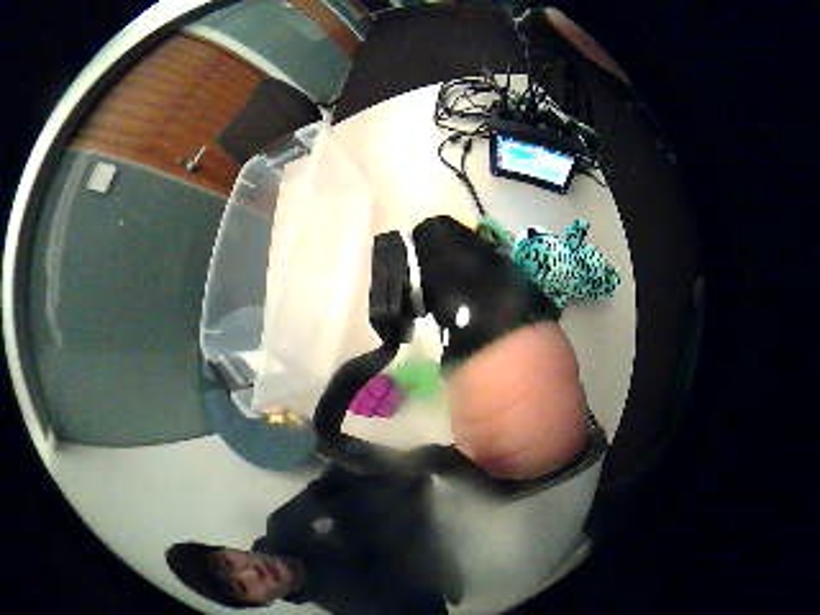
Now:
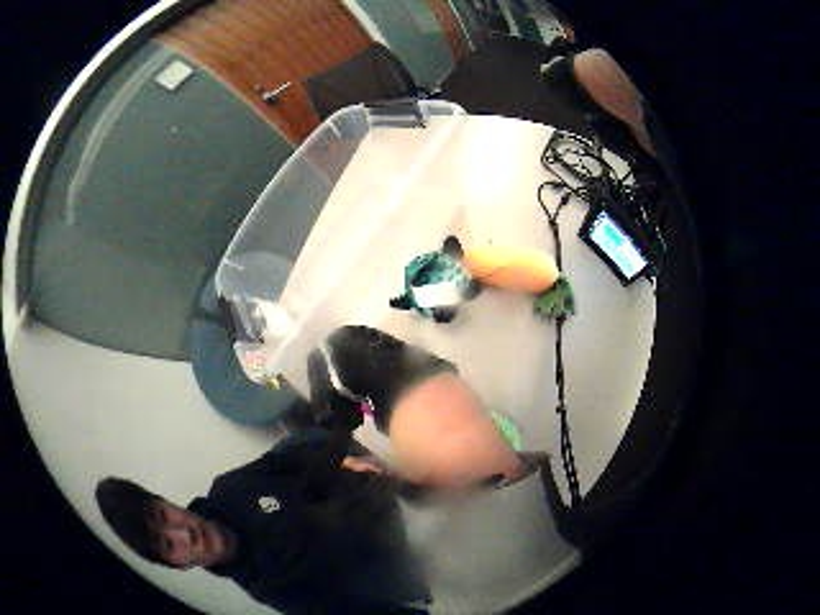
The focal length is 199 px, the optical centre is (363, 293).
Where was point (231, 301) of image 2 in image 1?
[219, 362]
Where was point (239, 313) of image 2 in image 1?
[228, 370]
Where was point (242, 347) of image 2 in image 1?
[239, 396]
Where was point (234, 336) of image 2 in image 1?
[230, 391]
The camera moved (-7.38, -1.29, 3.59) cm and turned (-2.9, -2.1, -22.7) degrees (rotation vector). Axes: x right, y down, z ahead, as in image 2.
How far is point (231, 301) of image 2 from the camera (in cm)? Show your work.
Same point in image 1: (219, 362)
Lens distortion: too large to triangulate
Depth ≈ 31.5 cm
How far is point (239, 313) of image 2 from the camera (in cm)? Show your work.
Same point in image 1: (228, 370)
Lens distortion: too large to triangulate
Depth ≈ 30.3 cm
